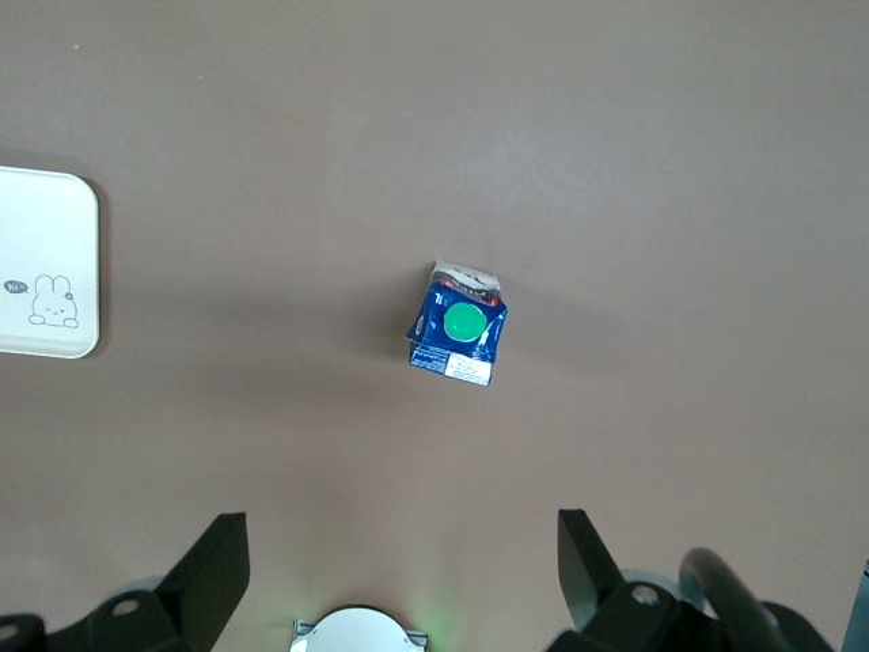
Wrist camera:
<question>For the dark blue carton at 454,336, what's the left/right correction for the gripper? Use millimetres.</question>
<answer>Right by 27 mm</answer>
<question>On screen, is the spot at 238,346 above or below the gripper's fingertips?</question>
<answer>Above</answer>
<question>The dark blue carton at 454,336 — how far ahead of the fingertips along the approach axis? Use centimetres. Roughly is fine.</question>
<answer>28 cm</answer>
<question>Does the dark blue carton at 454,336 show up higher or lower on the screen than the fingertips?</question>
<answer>Higher</answer>
